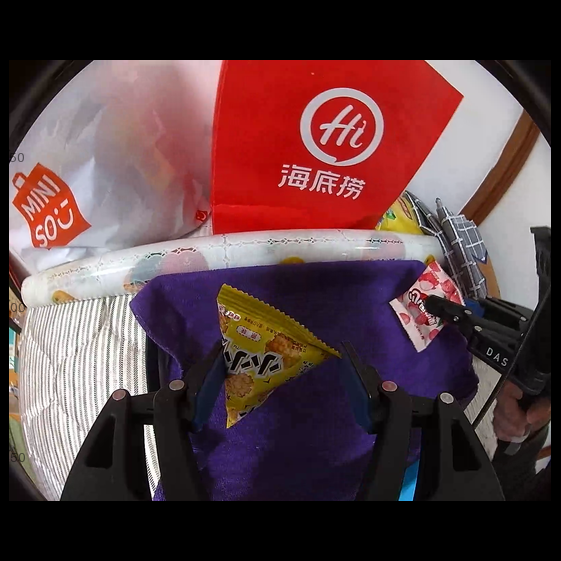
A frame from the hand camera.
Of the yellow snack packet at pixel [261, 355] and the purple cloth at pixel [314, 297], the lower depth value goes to the yellow snack packet.
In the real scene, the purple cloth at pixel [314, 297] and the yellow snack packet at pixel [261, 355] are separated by 120 millimetres, point to point.
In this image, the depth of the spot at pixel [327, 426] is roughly 143 millimetres.
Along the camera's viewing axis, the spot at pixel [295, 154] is 162 millimetres out.
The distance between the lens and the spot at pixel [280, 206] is 211 millimetres.
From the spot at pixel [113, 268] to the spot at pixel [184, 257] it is 71 millimetres.
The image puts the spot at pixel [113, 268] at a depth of 137 millimetres.
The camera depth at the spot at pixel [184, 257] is 158 millimetres.
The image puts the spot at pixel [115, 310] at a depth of 157 millimetres.
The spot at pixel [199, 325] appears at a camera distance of 168 millimetres.
